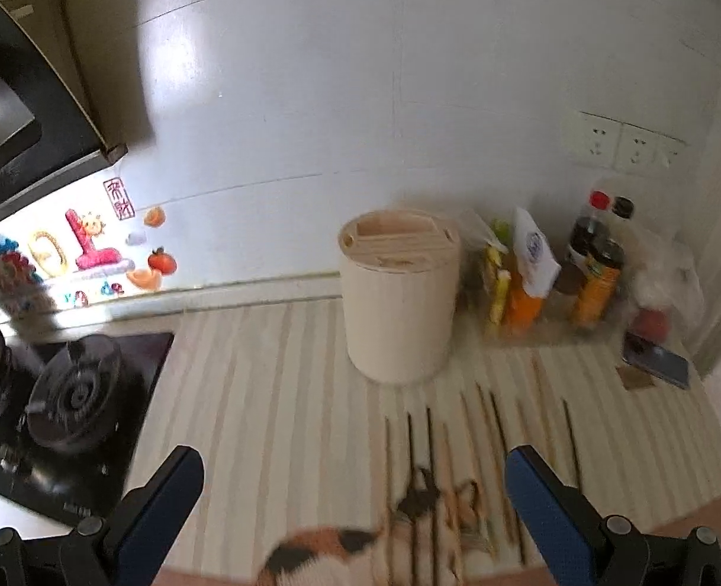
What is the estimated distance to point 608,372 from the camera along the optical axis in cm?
52.7

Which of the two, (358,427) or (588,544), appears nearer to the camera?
(588,544)

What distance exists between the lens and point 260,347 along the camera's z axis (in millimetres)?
577

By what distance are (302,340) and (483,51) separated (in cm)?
53.3

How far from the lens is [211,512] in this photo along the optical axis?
0.394 m

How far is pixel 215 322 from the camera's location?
24.36 inches

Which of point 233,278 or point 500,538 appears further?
point 233,278

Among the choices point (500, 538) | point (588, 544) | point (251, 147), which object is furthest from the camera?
point (251, 147)

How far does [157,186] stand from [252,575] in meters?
0.592

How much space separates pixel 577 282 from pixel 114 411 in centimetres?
81.6

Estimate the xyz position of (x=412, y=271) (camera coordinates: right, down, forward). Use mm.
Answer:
(61, -26, 428)

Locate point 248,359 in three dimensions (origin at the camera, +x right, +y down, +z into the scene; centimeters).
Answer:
(-18.2, 10.6, 56.2)

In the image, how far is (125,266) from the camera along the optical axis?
0.602 m

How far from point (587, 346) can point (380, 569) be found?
0.505 m

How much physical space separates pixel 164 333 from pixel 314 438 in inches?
13.90

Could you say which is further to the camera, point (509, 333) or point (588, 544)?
point (509, 333)

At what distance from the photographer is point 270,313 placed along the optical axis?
62.6 cm

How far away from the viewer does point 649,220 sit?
23.12 inches

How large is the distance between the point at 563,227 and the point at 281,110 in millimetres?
539

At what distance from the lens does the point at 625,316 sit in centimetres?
55.7

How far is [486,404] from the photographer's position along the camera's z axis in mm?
491

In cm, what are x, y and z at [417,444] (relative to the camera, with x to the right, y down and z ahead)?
(7.8, 20.3, 45.6)

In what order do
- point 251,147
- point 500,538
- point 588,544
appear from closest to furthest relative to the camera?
point 588,544
point 500,538
point 251,147
